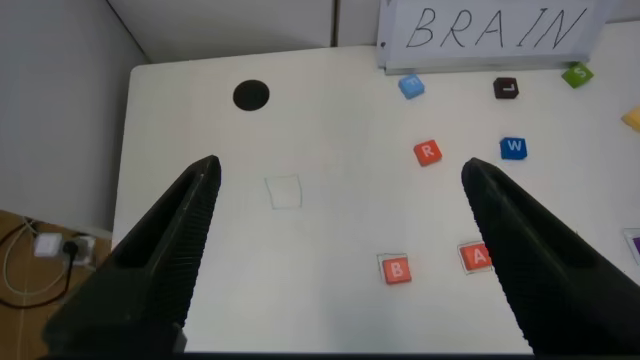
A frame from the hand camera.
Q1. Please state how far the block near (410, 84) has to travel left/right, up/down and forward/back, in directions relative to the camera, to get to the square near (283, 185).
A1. Left 7.6 inches, then down 6.1 inches, then back 1.5 inches

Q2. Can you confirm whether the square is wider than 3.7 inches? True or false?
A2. False

